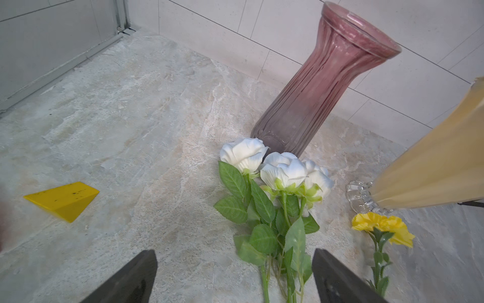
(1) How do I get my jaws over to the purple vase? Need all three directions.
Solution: You'd move 12.9cm to the right, 10.6cm up and 15.3cm forward.
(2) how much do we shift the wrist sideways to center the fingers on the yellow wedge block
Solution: About 17.5cm to the left.
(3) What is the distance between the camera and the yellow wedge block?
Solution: Roughly 17.2cm.
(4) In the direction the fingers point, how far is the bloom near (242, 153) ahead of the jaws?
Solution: Close to 16.4cm.
